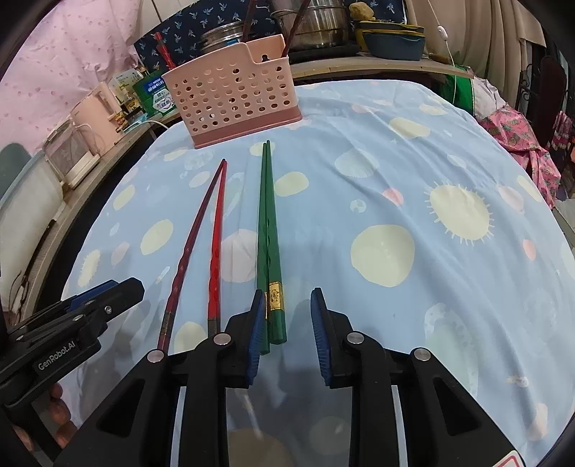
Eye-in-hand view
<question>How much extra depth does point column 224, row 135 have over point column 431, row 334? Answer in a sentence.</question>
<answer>Depth difference is 20.9cm.</answer>
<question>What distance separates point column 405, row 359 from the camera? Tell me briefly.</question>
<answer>Roughly 6.8cm from the viewpoint.</answer>
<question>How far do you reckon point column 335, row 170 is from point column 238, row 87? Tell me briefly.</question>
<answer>19.4cm</answer>
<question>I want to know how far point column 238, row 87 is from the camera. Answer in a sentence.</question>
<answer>Its depth is about 25.3cm.</answer>
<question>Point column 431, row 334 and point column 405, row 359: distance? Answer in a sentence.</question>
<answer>I'd say 5.2cm.</answer>
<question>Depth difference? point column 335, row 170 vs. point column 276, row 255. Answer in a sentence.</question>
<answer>Point column 335, row 170 is farther by 4.5cm.</answer>
